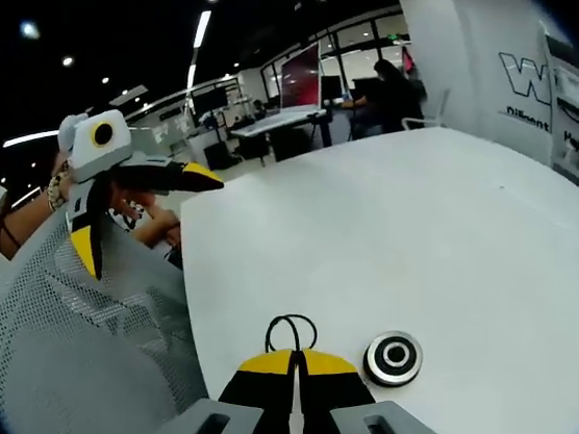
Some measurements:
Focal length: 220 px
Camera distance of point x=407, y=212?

Roughly 28.5 cm.

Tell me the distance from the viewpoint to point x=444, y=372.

10.3 cm from the camera.

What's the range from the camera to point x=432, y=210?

The camera is 27.9 cm from point x=432, y=210.

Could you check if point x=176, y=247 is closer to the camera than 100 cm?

yep

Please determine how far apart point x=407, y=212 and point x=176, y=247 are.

Close to 67.4 cm.

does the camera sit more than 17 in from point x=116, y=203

nope

